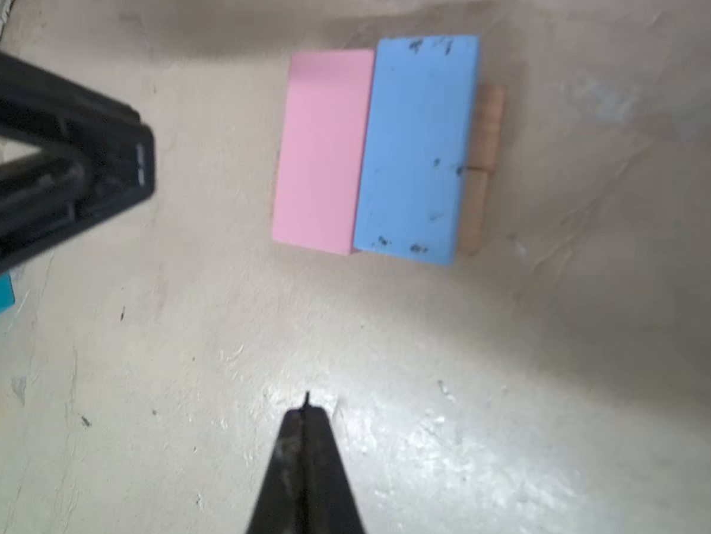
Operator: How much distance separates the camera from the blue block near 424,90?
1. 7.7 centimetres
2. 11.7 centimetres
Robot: 2.
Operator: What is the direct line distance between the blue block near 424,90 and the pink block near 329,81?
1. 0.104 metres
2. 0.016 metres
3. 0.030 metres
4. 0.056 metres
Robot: 3.
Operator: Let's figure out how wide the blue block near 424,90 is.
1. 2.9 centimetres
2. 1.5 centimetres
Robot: 1.
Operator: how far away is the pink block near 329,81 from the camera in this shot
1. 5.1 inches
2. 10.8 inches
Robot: 1.
